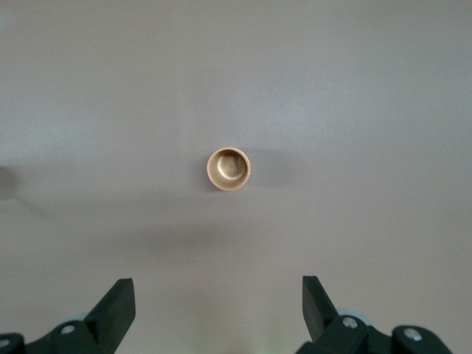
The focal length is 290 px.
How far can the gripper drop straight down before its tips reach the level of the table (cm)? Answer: 49.4 cm
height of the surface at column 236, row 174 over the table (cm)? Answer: 2.3 cm
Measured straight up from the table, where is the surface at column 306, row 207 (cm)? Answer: 0.0 cm
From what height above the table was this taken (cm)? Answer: 64.9 cm
